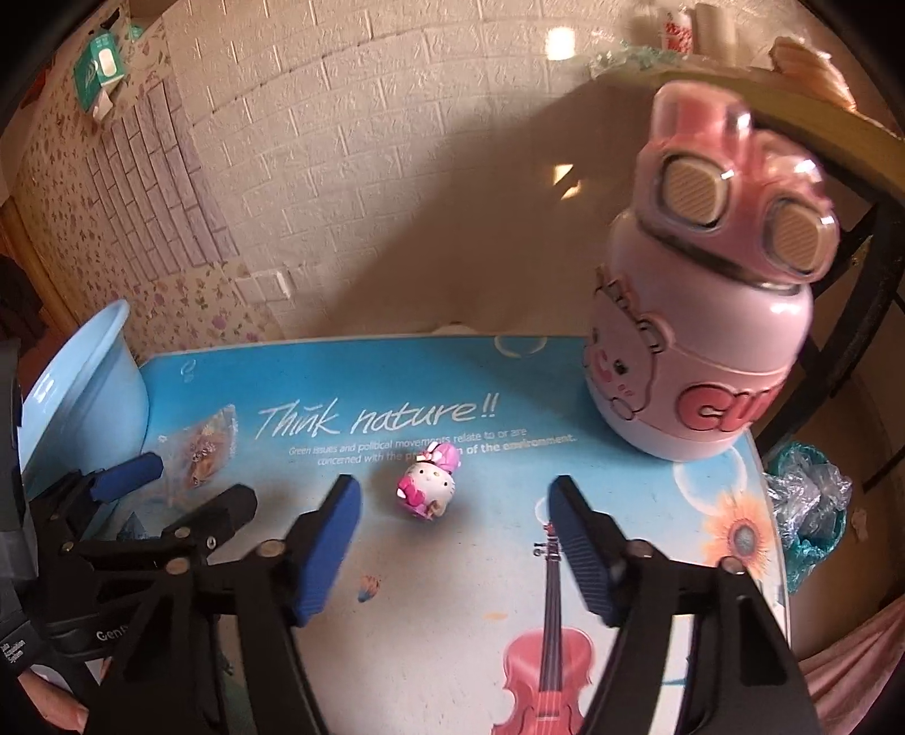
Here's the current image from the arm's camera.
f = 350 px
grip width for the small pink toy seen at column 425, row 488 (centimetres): 2.2
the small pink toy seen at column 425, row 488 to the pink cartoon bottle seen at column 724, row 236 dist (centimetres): 14.5
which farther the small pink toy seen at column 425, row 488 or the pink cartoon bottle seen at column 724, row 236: small pink toy
